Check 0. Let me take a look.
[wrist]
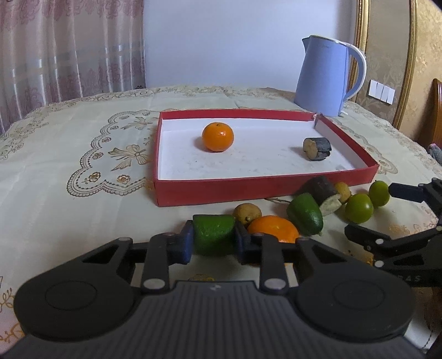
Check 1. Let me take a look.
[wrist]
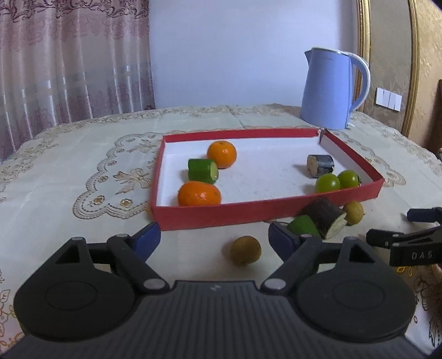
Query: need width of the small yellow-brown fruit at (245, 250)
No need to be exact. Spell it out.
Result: Three centimetres
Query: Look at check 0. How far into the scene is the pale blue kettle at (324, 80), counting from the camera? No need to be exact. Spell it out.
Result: Forty-seven centimetres
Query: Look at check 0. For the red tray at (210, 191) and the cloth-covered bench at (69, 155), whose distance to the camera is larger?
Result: The cloth-covered bench
